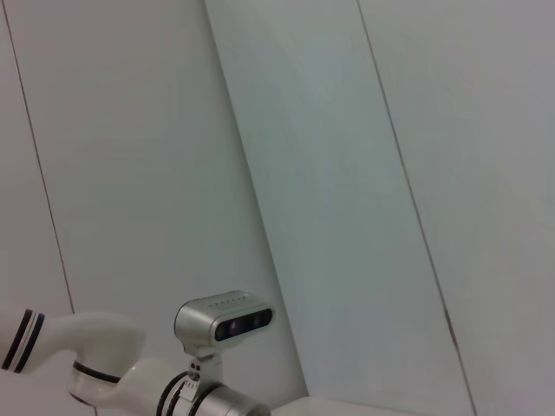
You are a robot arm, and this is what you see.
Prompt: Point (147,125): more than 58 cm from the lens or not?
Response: Yes.

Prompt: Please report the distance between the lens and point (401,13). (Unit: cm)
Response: 68.9 cm.

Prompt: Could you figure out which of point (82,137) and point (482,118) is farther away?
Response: Point (82,137).

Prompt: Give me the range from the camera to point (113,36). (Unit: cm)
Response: 91.3 cm.

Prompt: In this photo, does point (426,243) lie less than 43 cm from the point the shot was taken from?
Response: No.

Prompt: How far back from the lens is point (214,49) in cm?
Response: 101.0 cm.

